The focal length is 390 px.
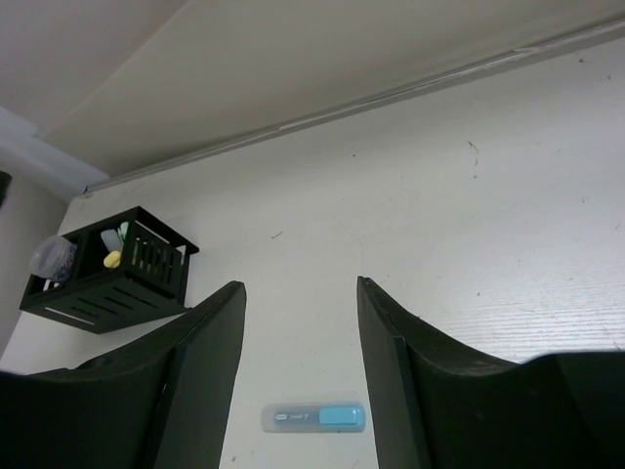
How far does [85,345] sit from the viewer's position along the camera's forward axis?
61.3 cm

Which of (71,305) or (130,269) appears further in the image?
(71,305)

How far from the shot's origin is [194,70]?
1.999ft

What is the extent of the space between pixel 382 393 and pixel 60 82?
790 millimetres

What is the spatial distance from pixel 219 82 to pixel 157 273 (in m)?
0.325

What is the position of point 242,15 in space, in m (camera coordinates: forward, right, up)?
(0.520, -0.097, 0.302)

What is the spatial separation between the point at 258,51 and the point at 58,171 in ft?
2.087

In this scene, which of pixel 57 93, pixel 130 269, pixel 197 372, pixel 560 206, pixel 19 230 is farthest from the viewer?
pixel 19 230

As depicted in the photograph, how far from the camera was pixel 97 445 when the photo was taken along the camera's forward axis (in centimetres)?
5.4

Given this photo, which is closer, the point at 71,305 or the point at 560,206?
the point at 560,206

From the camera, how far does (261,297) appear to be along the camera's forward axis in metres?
0.517

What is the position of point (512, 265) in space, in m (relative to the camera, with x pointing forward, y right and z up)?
(0.404, 0.208, -0.029)

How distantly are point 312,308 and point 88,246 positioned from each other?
315 millimetres

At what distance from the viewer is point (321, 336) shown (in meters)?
0.453

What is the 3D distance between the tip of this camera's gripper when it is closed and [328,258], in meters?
0.355

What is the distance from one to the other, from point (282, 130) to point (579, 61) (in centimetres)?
44.0

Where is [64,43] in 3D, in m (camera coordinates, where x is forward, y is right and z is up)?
(0.586, -0.383, 0.298)

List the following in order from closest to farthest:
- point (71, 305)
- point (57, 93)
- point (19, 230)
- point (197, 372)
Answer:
point (197, 372) → point (71, 305) → point (57, 93) → point (19, 230)

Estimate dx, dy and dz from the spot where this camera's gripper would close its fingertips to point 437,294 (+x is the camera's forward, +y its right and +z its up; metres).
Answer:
(0.272, 0.140, -0.043)

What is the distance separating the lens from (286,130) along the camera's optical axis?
672 mm

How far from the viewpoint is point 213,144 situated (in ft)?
2.536

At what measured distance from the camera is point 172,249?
56.8 centimetres

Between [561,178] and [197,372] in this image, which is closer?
[197,372]

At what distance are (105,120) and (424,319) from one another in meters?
0.689

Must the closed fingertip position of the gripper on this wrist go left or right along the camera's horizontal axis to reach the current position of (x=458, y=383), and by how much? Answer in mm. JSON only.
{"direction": "right", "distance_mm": 22}

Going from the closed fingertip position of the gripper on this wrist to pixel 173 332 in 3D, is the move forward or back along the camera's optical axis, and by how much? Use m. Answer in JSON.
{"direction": "back", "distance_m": 0.057}

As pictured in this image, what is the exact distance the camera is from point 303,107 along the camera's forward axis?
67.0 cm
